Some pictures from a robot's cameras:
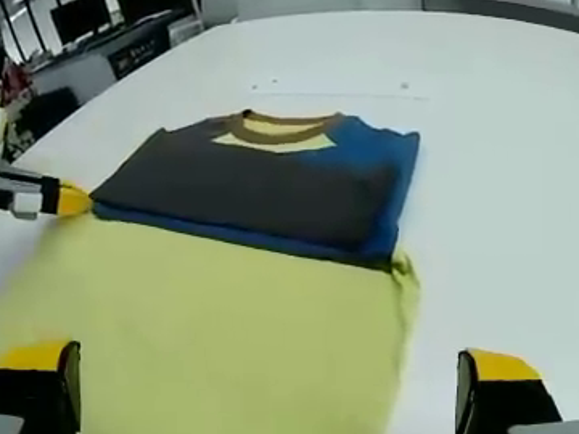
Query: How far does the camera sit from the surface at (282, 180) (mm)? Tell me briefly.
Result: 303 mm, roughly.
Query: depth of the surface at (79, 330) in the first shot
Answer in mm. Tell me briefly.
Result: 220 mm, roughly.
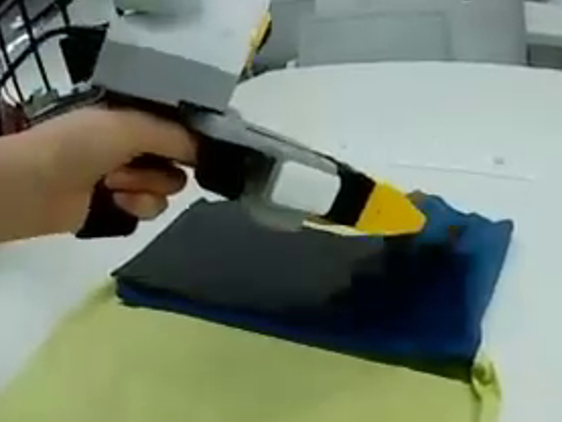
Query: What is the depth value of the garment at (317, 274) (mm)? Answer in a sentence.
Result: It's 322 mm away.
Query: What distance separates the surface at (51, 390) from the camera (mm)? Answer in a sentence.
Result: That's 284 mm.
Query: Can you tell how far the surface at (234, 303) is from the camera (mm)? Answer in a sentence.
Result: That's 315 mm.
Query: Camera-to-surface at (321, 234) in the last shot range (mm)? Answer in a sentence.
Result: I'd say 372 mm.
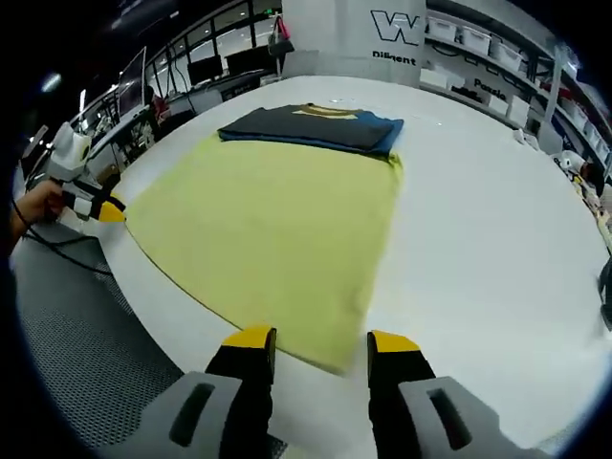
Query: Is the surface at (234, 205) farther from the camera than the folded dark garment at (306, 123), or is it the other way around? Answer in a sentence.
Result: The folded dark garment at (306, 123), it's more distant.
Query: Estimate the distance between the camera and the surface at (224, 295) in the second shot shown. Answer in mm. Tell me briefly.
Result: Around 326 mm.
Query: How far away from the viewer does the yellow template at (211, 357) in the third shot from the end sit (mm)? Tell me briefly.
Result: About 196 mm from the camera.
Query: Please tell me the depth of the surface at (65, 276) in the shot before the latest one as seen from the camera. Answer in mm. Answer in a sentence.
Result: I'd say 440 mm.
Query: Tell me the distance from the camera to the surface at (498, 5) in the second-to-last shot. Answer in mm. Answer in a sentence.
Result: I'd say 2086 mm.
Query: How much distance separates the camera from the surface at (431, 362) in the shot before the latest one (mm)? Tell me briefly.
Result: Depth: 233 mm.
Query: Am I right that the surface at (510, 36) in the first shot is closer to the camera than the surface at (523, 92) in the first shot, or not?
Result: No
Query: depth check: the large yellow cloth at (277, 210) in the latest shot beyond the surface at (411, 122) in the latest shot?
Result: No
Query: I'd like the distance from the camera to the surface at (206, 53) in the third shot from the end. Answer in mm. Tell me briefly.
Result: Roughly 752 mm.
